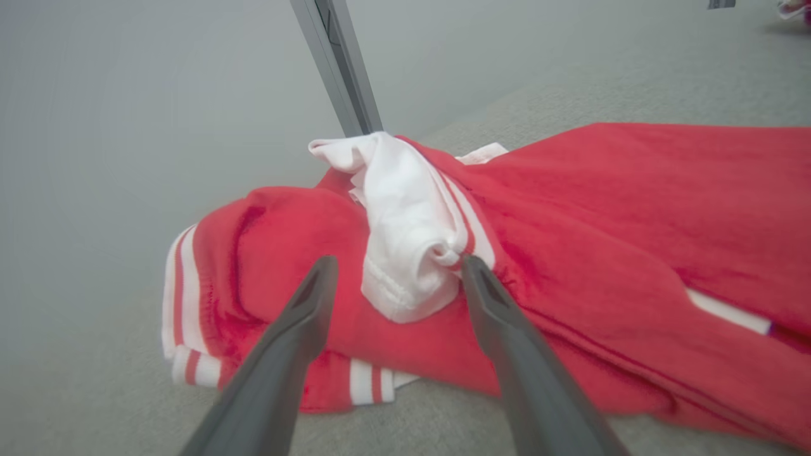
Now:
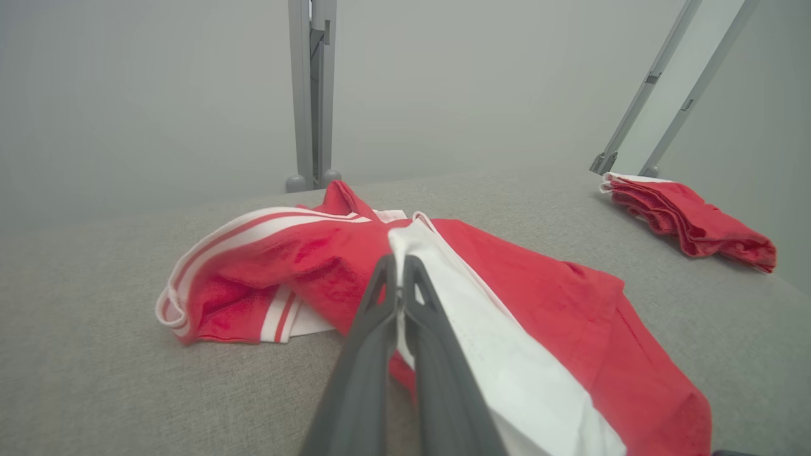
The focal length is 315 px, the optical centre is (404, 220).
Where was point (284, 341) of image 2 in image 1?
[388, 398]
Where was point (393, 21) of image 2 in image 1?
out of view
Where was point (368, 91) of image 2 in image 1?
[400, 31]
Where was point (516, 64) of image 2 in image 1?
out of view
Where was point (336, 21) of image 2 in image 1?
out of view
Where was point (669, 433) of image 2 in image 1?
out of view
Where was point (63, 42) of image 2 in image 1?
[88, 109]
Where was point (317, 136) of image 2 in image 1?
[363, 108]
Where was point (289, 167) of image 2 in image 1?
hidden
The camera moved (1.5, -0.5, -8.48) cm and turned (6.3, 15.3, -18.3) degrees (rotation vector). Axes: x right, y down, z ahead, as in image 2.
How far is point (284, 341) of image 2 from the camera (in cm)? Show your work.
Same point in image 1: (388, 398)
Lens distortion: small
Corrected for the turn = (388, 398) rotated by (-6.3, -15.3, 18.3) degrees = (225, 432)
Parallax in y = 432 - 341 = 91 px
Pixels from centre = 432 - 220 = 212 px
Depth = (focal length * move down - pixels from centre * move ahead) / parallax = (315 * (-0.5) - 212 * (-8.48)) / 91 = (-157.5 - (-1797.76)) / 91 = 1640.26 / 91 = 18.0 cm
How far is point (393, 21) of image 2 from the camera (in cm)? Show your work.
Same point in image 1: out of view, so can't triangulate
Depth: about 53.1 cm
